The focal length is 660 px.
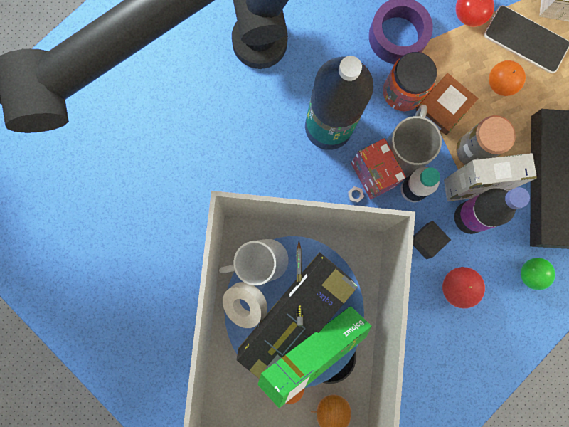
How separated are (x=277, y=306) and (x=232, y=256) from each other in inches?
6.99

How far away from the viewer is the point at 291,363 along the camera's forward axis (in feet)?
3.108

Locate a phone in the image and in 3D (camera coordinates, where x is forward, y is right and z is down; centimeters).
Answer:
[527, 39], at (123.1, 45.3, -32.4)

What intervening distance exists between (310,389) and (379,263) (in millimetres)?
250

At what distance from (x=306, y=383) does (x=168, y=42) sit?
668 millimetres

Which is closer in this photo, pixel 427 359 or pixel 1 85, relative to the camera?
pixel 1 85

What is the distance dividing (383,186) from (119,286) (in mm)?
489

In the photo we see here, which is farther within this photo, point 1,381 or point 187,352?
point 1,381

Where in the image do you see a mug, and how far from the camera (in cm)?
[415,141], 120.4 cm

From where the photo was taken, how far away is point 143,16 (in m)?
0.800

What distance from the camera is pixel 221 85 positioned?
47.70 inches

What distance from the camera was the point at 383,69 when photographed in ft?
4.019

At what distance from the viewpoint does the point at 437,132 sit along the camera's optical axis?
1.100 metres

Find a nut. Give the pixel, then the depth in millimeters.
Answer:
(358,191), 1181 millimeters

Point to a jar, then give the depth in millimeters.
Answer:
[410, 81], 1107 millimeters

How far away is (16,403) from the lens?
1824 millimetres

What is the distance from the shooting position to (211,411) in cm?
113.1

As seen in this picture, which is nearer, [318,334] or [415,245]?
[318,334]

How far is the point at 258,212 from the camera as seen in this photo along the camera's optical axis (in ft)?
3.588

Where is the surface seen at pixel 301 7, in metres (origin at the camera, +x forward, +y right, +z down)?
(1.236, 0.033, -0.386)

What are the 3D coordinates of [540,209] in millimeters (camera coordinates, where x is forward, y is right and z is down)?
(1149, 446, -7)
